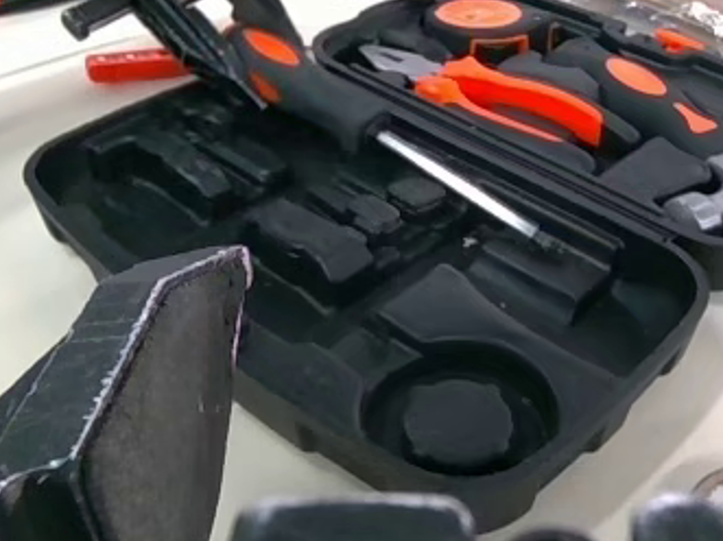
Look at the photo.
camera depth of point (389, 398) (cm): 27
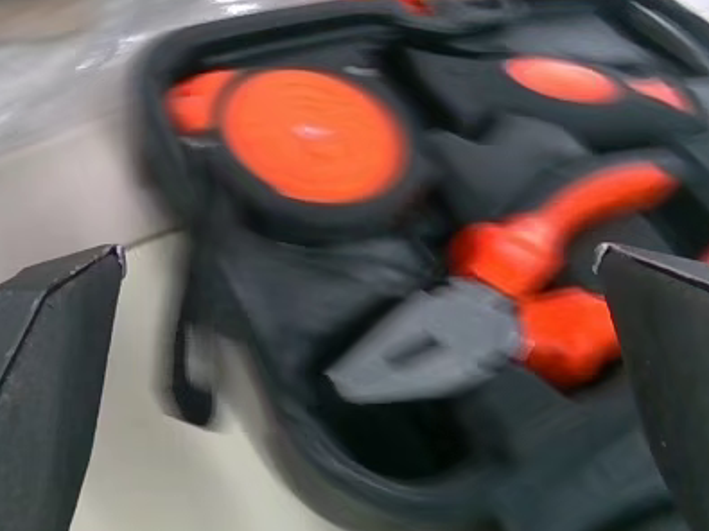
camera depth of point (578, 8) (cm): 27
